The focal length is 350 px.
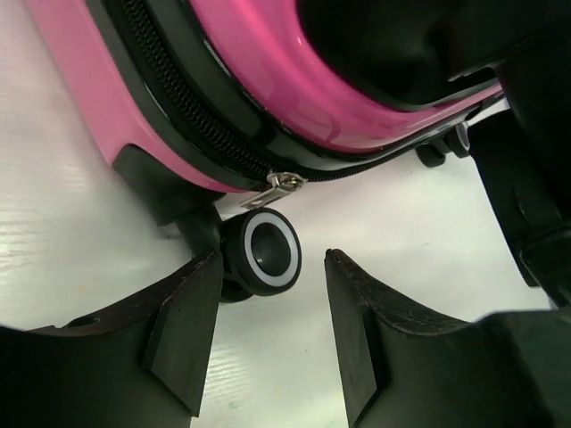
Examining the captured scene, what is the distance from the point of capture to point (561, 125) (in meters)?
0.092

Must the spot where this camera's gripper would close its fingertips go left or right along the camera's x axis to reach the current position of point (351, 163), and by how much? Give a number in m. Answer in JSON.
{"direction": "right", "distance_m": 0.039}

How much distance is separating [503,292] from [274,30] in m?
0.528

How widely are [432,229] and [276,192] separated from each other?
311 millimetres

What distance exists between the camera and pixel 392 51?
0.110 meters

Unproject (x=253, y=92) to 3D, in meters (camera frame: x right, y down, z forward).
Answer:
(-0.011, -0.052, 0.136)

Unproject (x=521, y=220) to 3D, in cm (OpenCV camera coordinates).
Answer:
(7.1, -0.1, 10.4)

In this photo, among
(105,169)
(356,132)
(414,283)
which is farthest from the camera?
(414,283)

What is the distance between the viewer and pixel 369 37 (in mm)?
108

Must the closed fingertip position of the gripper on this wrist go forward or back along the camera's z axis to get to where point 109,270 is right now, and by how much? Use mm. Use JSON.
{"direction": "forward", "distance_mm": 52}

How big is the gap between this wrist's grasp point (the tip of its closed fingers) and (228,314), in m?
0.105

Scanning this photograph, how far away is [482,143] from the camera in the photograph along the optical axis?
0.115 meters

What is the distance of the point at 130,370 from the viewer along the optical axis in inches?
2.73

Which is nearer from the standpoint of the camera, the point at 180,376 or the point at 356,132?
the point at 180,376

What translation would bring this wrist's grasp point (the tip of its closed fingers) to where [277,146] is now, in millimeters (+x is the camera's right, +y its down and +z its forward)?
(3, -50, 5)

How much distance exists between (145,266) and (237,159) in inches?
3.89

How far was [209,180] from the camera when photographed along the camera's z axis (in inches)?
6.91

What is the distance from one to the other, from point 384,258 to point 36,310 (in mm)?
287

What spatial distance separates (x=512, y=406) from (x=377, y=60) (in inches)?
4.16

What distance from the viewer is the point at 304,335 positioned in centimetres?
27.3

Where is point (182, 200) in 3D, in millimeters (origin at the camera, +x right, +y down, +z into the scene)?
(-56, -14, 197)

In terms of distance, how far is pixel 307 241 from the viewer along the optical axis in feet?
0.976

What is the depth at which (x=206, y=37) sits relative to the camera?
0.129m

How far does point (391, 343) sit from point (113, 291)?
17.9 cm

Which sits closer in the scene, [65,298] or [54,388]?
[54,388]

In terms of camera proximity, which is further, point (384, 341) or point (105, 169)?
point (105, 169)

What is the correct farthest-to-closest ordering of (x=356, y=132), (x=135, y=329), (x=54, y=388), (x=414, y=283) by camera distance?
(x=414, y=283)
(x=356, y=132)
(x=135, y=329)
(x=54, y=388)
